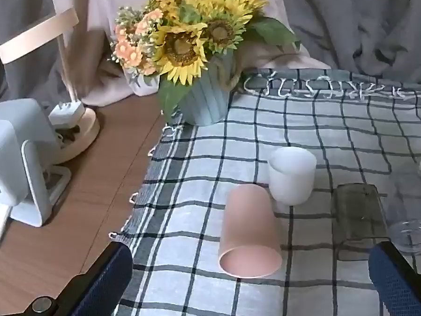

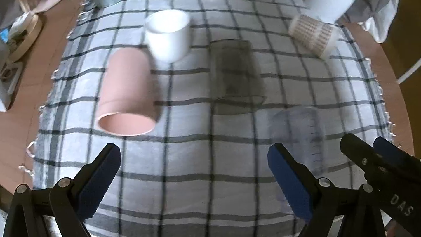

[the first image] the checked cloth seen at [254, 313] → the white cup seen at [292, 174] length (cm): 18.0
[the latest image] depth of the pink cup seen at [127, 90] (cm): 19.3
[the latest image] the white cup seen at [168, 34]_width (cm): 6.7
